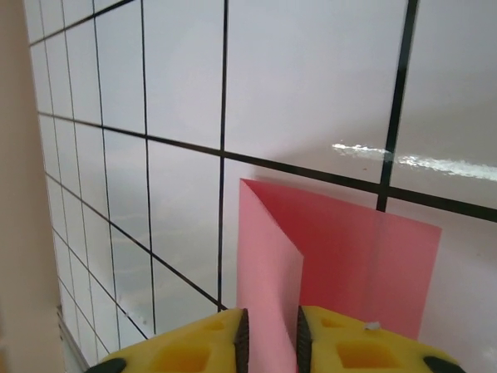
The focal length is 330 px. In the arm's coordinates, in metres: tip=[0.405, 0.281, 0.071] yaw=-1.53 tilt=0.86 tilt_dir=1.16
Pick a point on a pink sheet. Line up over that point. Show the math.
Pink sheet: pixel (368, 257)
Going straight down, the gripper lands at: (369, 276)
Offset right in the picture ≈ -0.001 m
Offset up in the picture ≈ 0.008 m
Picture right, in the arm's axes = (cos(yaw), sin(yaw)) = (cos(-1.53), sin(-1.53)) = (0.041, -0.999)
Picture up, in the arm's axes = (-sin(yaw), cos(yaw)) = (0.999, 0.041)
Move = offset right × picture right + offset up × picture up = -0.001 × (0.041, -0.999) + 0.008 × (0.999, 0.041) = (0.008, 0.001) m
New position = tip + move = (0.405, 0.281) + (0.008, 0.001) = (0.413, 0.282) m
Distance to move = √(0.008² + 0.001²) = 0.008 m
Lined up before the move (within 0.02 m)? 0.008 < 0.02, so yes
